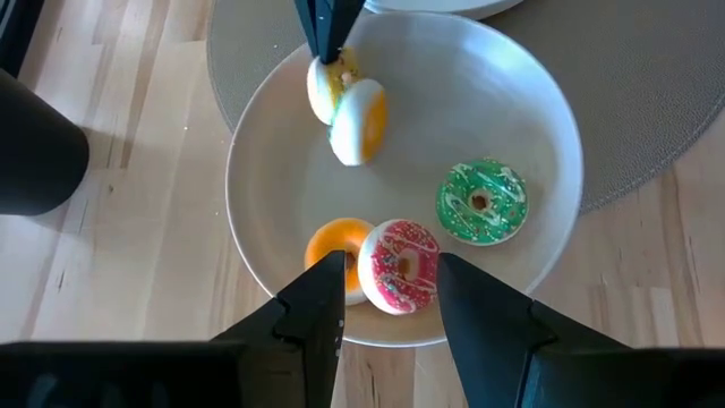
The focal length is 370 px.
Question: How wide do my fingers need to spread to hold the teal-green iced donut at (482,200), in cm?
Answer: That'd be about 4.6 cm.

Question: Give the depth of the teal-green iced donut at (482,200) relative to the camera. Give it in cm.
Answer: 20.2 cm, roughly.

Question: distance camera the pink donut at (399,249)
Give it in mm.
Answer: Maybe 182 mm.

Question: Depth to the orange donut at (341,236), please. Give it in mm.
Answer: Estimated at 203 mm.

